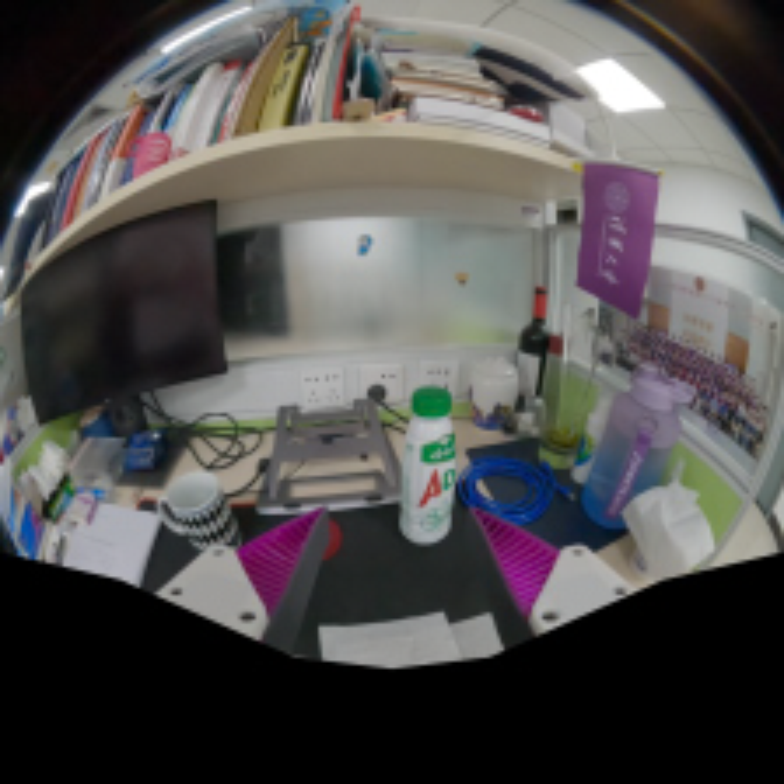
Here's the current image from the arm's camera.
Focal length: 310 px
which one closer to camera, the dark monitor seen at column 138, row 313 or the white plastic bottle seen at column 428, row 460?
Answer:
the white plastic bottle
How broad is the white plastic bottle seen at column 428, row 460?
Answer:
5 cm
